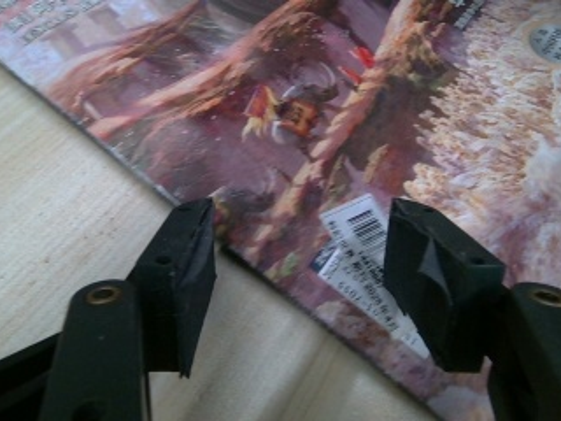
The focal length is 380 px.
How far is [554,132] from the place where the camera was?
0.483 feet

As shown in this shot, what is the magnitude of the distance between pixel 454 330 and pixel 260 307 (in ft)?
0.17

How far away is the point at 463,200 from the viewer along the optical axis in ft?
0.42

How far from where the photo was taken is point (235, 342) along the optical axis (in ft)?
0.34

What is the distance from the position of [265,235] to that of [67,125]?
0.08 m

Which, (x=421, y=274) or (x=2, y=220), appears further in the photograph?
(x=2, y=220)

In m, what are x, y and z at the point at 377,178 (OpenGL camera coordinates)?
(0.028, 0.009, -0.112)

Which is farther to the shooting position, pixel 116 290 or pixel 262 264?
pixel 262 264

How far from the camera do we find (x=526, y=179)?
0.457 ft

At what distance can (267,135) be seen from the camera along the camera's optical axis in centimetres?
11.2

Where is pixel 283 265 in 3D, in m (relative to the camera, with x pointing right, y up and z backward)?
(0.001, -0.016, -0.112)

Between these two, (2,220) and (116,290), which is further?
(2,220)

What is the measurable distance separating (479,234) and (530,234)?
0.098ft

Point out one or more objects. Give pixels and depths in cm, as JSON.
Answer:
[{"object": "cover", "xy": [388, 113], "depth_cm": 13.3}]

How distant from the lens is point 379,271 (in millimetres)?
99

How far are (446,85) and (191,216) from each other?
0.12 meters

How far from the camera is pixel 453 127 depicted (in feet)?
0.47

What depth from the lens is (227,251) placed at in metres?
0.10
